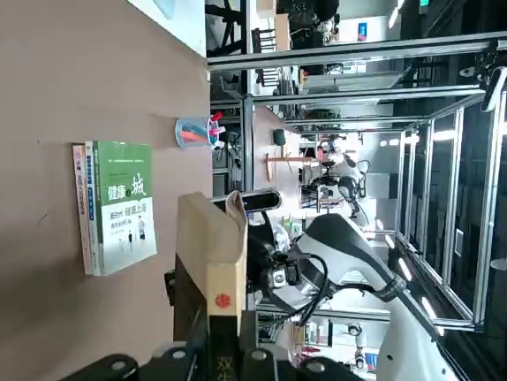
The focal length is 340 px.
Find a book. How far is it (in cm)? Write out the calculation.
Pixel: (78, 148)
Edge pixels: (78, 145), (86, 273)
Size in pixels = sqrt((86 - 78)^2 + (273 - 145)^2) = 128 px
Actual size: about 22.7 cm
Distance = focal length * actual size / size in pixels = 340 * 22.7 / 128 = 60.3 cm
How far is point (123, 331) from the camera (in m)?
0.732
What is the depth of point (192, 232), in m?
0.173
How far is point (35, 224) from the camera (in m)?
0.510
